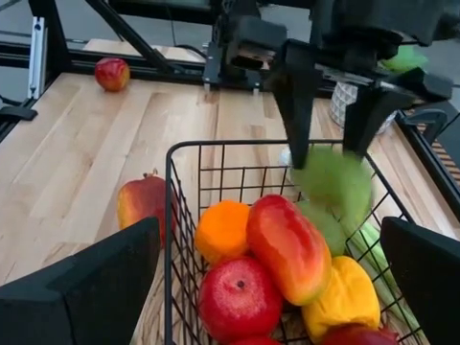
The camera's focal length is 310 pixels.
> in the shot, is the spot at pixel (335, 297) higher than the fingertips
no
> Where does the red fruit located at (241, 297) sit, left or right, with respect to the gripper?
left
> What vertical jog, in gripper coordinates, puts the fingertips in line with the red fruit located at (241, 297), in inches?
down by 5.3 in
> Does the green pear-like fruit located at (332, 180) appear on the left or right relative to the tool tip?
right
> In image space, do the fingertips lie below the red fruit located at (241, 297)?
no
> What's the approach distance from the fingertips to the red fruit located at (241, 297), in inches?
4.5 in
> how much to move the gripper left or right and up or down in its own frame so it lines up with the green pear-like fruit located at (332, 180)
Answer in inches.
right by 2.3 in, down by 1.4 in
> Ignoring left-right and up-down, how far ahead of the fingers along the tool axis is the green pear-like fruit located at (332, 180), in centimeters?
13.6 cm
